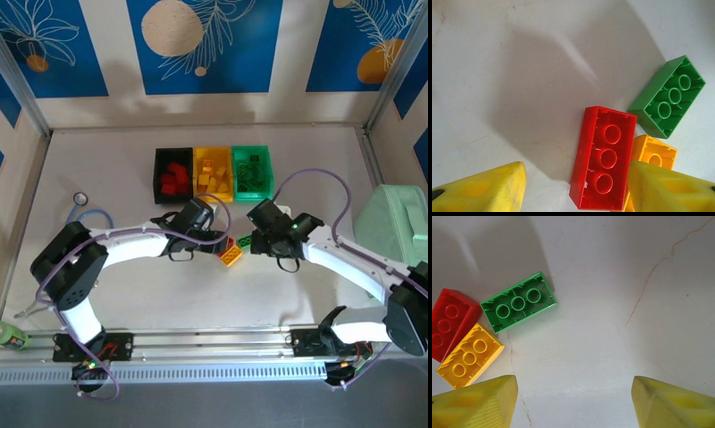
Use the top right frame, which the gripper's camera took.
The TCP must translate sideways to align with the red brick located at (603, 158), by 1.8 cm to the right.
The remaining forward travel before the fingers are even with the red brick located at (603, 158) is 1.9 cm.
